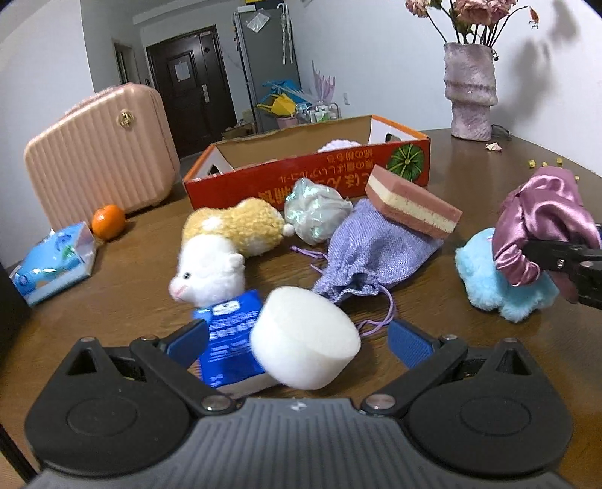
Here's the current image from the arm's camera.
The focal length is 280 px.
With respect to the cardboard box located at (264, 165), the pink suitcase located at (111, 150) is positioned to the left in the frame.
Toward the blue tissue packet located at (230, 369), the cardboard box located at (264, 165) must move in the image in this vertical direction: down.
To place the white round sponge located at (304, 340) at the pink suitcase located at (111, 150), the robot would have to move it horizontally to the left in the image.
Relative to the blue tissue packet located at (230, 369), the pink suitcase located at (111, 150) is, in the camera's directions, 28.5 centimeters to the left, 24.6 centimeters up and 23.3 centimeters forward.
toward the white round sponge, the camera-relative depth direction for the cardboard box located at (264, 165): closer
